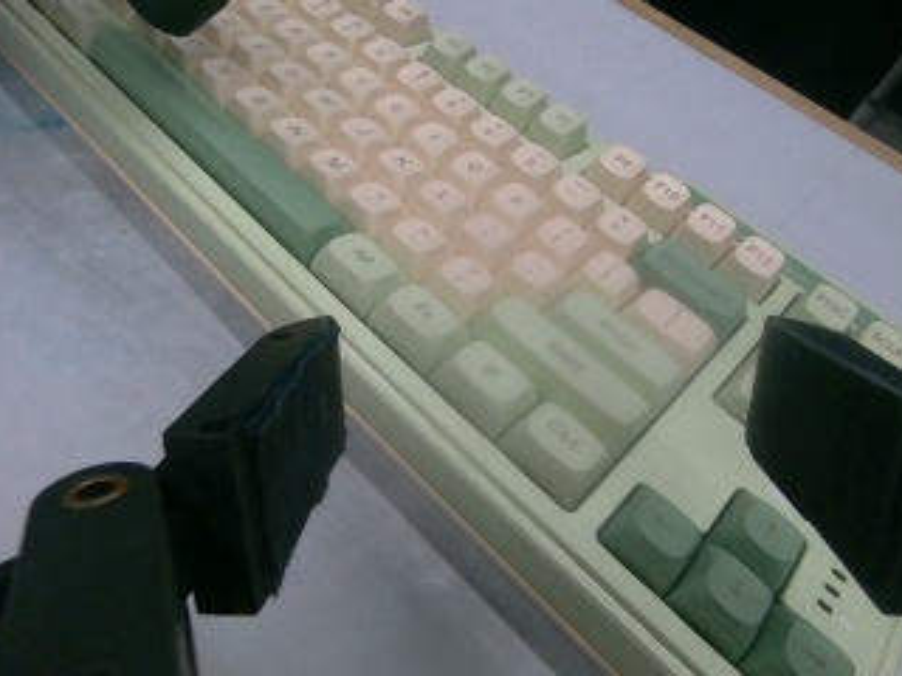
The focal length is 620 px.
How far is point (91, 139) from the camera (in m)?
0.20
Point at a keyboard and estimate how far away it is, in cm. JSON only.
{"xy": [401, 195], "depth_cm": 18.9}
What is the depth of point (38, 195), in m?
0.18
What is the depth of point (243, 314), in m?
0.18
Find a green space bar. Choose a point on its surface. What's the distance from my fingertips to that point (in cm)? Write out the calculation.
Where the fingertips would meet: at (546, 373), depth ≈ 11.2 cm
Green space bar: at (272, 192), depth ≈ 17.0 cm
Ahead = object depth - fingertip depth = 17.0 - 11.2 = 5.8 cm
Right of the fingertips ≈ -7.2 cm
Down from the fingertips ≈ -4.7 cm
Total distance = sqrt(ahead^2 + right^2 + down^2) = sqrt(5.8^2 + (-7.2)^2 + (-4.7)^2) = 10.4 cm
